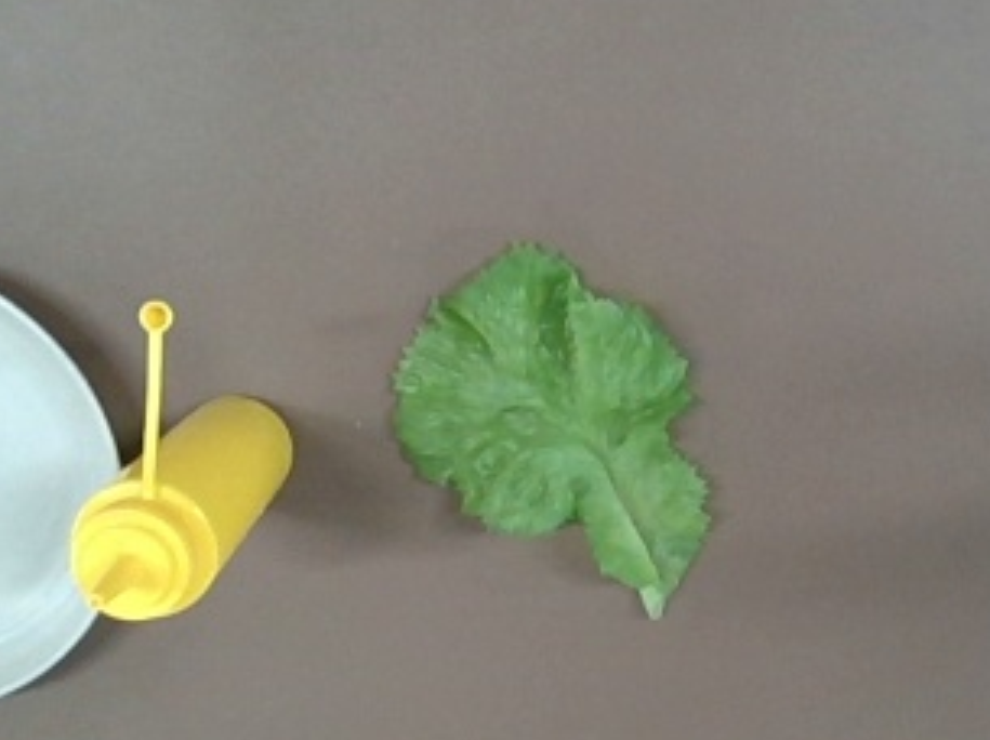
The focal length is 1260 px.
* **the lettuce leaf located at 543,391 z-depth:** 0.530 metres
* **point-to-point distance the lettuce leaf located at 543,391–the yellow squeeze bottle located at 154,537:** 0.188 metres
* **width of the lettuce leaf located at 543,391 in scene:** 0.142 metres
